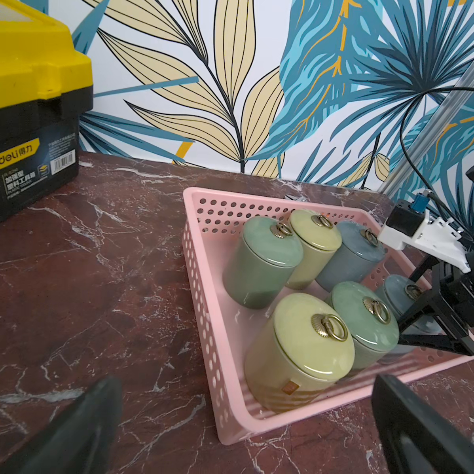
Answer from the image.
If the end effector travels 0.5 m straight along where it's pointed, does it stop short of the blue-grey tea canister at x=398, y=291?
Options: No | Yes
No
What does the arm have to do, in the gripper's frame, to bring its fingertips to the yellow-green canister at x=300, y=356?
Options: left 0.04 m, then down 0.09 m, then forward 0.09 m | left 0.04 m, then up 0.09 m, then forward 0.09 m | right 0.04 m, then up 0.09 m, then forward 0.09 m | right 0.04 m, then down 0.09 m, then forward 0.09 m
right 0.04 m, then down 0.09 m, then forward 0.09 m
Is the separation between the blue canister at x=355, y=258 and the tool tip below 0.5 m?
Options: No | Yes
Yes
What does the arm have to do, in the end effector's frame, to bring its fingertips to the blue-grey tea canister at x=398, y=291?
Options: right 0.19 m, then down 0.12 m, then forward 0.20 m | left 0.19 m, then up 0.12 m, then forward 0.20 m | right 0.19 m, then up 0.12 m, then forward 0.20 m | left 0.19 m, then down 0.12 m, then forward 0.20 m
right 0.19 m, then down 0.12 m, then forward 0.20 m
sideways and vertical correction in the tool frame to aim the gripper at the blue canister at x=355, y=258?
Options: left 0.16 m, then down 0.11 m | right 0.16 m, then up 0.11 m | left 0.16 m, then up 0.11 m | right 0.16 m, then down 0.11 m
right 0.16 m, then down 0.11 m
